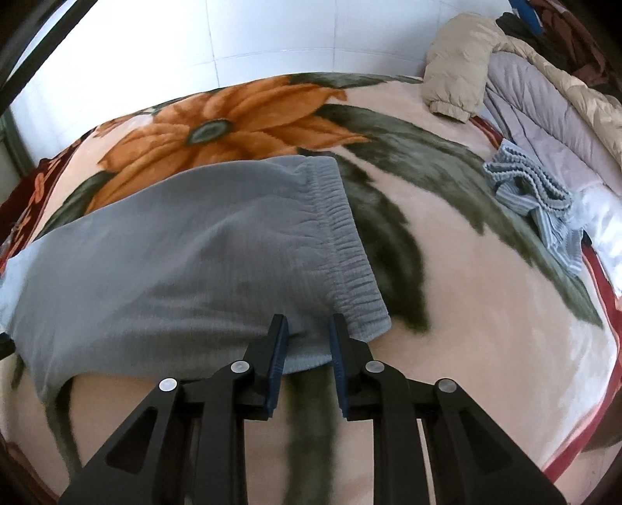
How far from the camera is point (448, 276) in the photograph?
146 mm

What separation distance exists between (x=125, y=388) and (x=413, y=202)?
26.5 centimetres

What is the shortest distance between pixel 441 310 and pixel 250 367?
4.58 inches

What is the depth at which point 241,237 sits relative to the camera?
0.477ft

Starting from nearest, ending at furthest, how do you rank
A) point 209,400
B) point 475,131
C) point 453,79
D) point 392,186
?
point 209,400, point 392,186, point 453,79, point 475,131

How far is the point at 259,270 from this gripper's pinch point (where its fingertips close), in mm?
44

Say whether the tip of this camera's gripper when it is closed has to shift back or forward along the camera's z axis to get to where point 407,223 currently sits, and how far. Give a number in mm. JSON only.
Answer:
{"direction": "forward", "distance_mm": 48}

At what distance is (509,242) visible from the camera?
0.553 feet

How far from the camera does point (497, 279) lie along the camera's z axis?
0.473ft

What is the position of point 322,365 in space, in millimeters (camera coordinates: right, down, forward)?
(6, 54, 115)

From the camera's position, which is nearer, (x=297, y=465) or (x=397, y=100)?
(x=297, y=465)

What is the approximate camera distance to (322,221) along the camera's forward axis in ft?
0.488

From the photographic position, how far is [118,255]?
15.3cm

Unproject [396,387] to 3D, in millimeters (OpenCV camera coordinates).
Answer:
(27, 41, 66)

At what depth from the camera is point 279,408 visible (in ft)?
0.342

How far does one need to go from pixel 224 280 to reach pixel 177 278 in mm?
33

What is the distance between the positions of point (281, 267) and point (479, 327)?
13.3 cm

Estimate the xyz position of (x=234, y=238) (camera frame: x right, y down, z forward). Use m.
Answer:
(-0.049, -0.014, 0.145)

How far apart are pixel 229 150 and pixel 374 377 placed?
1.060 ft

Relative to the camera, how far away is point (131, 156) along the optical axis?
31.5cm

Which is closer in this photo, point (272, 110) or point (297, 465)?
point (297, 465)

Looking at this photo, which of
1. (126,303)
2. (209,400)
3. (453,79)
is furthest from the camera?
(453,79)

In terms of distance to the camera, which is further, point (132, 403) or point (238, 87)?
point (238, 87)

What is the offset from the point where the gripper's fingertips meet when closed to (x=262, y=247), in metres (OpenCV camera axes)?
(-0.031, -0.044, 0.012)

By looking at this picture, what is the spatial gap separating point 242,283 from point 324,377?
6.8 centimetres

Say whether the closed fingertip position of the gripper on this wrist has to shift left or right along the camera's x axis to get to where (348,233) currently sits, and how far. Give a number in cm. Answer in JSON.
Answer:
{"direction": "right", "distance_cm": 2.0}

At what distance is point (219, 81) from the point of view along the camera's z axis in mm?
495
